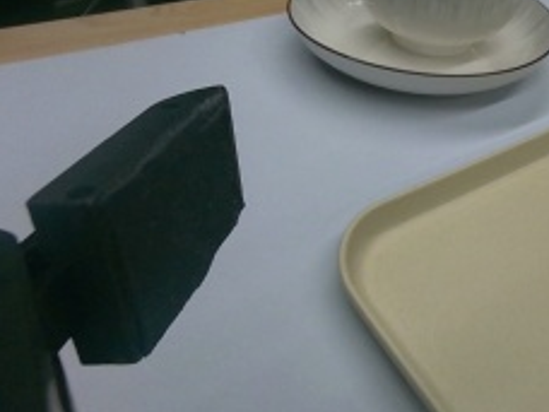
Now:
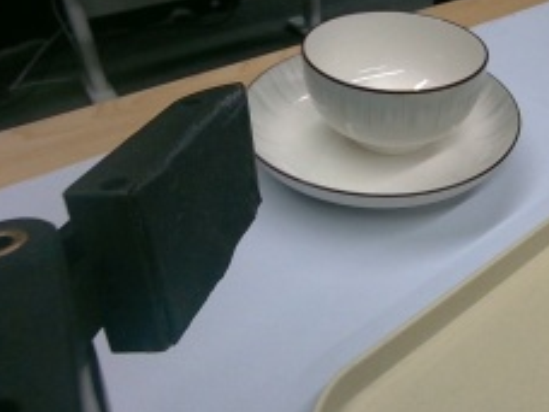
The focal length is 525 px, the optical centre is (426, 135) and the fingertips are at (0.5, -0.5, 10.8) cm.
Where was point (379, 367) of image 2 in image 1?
[408, 211]
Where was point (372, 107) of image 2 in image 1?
out of view
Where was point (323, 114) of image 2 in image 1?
[372, 11]
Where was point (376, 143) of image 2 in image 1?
[420, 39]
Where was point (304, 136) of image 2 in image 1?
[351, 34]
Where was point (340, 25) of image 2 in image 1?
out of view
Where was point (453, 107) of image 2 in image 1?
[495, 6]
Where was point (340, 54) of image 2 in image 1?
out of view
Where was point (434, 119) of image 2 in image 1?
[476, 15]
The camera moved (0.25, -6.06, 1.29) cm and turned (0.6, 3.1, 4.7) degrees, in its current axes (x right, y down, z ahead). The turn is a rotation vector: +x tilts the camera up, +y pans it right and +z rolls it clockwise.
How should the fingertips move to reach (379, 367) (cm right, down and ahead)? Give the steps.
Match in image 1: (408, 211)
Lens distortion: small
Without the rotation = (408, 211) rotated by (-0.6, -3.1, -4.7) degrees = (386, 219)
Shift in y = 219 − 367 = -148 px
Pixels from centre = 219 − 135 = 84 px
Depth = (focal length × move down − pixels from centre × move ahead) / shift = (525 × (-6.06) − 84 × 1.29) / (-148) = (-3181.5 − 108.36) / (-148) = -3289.86 / (-148) = 22.2 cm
Right of the camera = (x − centre x) × depth / focal length = (379 − 426) × 22.2 / 525 = -2.0 cm
Down from the camera = (y − centre y) × depth / focal length = (367 − 135) × 22.2 / 525 = 9.8 cm
Offset = (right, down, depth) − fingertips = (-2.0, 9.8, 22.2) − (0.5, -0.5, 10.8) = (-2.5, 10.3, 11.4) cm
Between the fingers? no
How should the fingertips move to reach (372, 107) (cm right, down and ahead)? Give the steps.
Match in image 1: out of view, so can't triangulate
Depth by eye ≈ 28.3 cm
Right of the camera = (x − centre x) × depth / focal length = (372 − 426) × 28.3 / 525 = -2.9 cm
Down from the camera = (y − centre y) × depth / focal length = (107 − 135) × 28.3 / 525 = -1.5 cm
Offset = (right, down, depth) − fingertips = (-2.9, -1.5, 28.3) − (0.5, -0.5, 10.8) = (-3.4, -1.0, 17.5) cm
Between the fingers? no
